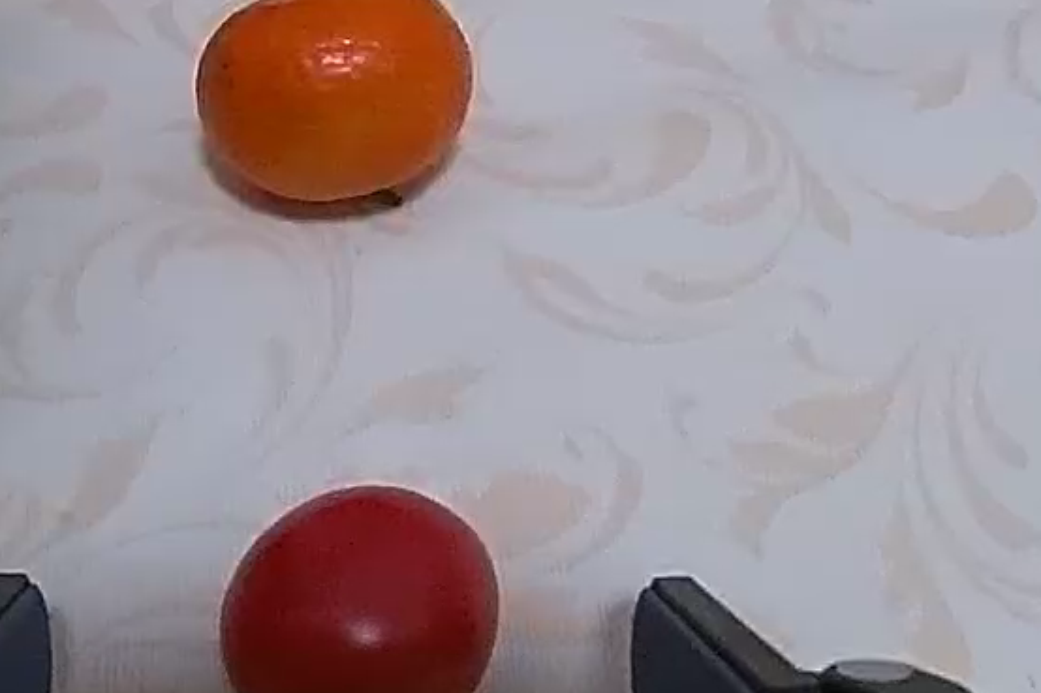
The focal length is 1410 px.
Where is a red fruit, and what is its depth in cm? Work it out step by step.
Pixel: (359, 622)
Opposite edges: (220, 619), (497, 619)
Span in pixels = 497 - 220 = 277 px
Actual span ≈ 3.2 cm
Depth = focal length * actual span / span in pixels = 1410 * 3.2 / 277 = 16.3 cm
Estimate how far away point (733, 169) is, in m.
0.210
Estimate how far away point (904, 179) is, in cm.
20.6
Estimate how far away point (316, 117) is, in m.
0.194
